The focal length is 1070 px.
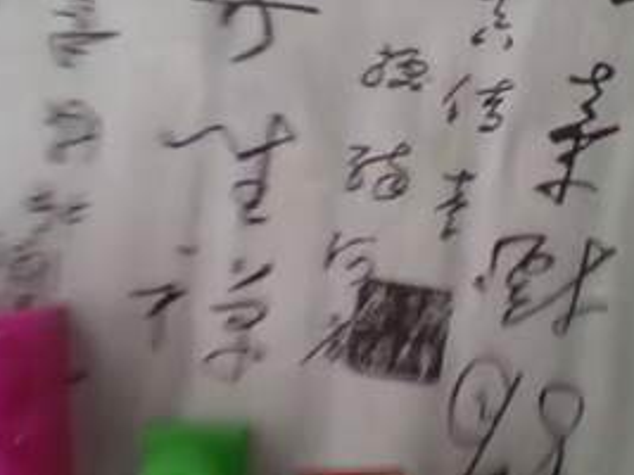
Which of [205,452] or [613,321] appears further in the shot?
[613,321]

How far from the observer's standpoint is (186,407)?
332 mm

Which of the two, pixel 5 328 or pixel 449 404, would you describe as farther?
pixel 449 404

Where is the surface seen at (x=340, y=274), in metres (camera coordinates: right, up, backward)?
(0.007, -0.011, -0.331)

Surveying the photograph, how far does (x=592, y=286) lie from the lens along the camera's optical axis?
331 mm

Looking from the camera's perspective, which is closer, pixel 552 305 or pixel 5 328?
pixel 5 328

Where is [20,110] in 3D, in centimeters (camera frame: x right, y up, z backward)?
(-8.8, 3.8, -32.8)

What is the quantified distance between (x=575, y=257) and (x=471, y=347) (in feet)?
0.14

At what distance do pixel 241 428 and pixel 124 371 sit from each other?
40 millimetres

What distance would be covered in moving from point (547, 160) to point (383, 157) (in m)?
0.05

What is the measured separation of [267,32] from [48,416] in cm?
13.0

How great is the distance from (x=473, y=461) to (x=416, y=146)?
10.1cm

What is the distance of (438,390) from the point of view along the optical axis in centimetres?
33.2

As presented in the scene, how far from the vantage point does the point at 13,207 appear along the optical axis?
329mm

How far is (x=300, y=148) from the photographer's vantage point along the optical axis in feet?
1.08

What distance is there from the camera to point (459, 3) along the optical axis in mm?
327

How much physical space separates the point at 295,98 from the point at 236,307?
0.07m

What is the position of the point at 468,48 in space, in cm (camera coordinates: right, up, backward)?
(4.6, 5.7, -32.8)

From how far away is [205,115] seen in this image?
0.33 metres

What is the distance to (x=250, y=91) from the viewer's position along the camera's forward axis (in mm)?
328

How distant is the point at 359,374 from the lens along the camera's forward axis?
1.089 ft
